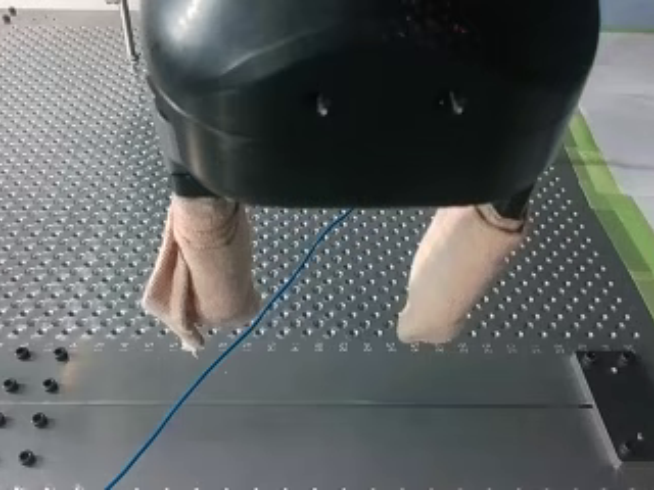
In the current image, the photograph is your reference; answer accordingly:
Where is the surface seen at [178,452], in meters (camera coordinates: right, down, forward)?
(-0.105, 0.147, 0.431)

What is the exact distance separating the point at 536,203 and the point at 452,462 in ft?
1.080

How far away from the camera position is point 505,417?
470 mm

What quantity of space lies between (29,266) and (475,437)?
16.15 inches

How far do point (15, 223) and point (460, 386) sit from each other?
0.443 m

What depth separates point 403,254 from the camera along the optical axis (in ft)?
1.961

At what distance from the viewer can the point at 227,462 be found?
428 mm

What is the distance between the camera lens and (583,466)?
0.445 metres

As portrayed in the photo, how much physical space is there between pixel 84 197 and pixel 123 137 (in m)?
0.114

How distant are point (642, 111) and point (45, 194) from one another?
73.6 cm

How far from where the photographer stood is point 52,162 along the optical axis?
2.209 feet

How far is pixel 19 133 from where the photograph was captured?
0.712 metres

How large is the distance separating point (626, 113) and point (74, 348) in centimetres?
72.2

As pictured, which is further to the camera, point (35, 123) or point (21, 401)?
point (35, 123)

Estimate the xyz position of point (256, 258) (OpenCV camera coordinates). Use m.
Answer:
(-0.066, 0.013, 0.581)

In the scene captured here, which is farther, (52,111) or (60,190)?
(52,111)

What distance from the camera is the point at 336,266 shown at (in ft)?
1.902

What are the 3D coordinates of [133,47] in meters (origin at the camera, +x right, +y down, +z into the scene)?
(-0.265, -0.270, 0.851)

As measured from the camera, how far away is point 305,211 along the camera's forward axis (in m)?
0.636

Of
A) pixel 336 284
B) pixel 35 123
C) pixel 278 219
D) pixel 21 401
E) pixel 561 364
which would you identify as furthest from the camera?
pixel 35 123

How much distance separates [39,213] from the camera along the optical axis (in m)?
0.611

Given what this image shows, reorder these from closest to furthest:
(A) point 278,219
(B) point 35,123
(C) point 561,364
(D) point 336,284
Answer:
(C) point 561,364, (D) point 336,284, (A) point 278,219, (B) point 35,123

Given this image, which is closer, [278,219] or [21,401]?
[21,401]
